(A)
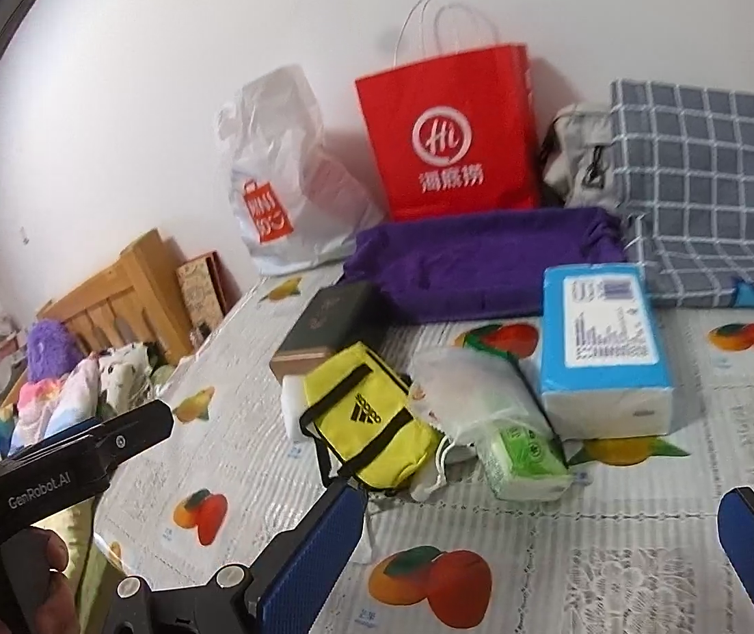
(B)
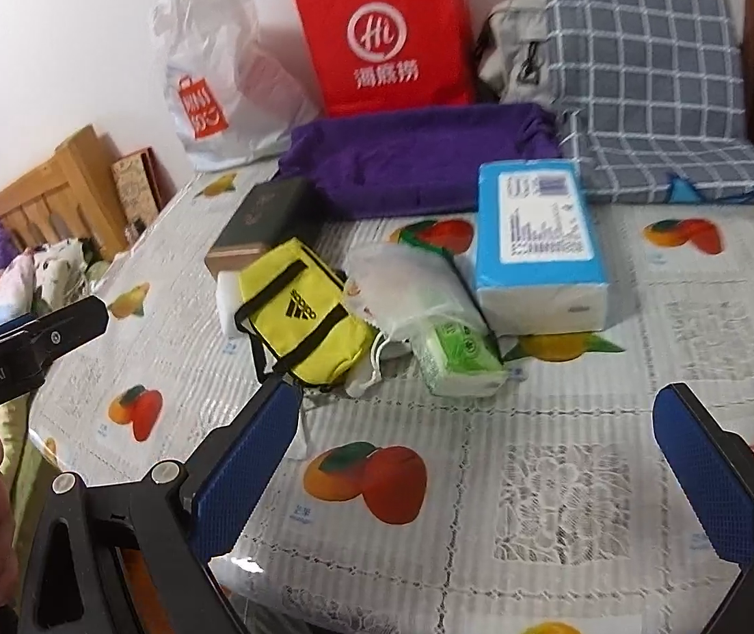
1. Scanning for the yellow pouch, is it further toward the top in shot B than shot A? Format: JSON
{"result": "yes"}
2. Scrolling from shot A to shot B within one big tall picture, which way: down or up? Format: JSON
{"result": "down"}
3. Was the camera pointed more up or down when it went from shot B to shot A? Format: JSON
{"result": "up"}
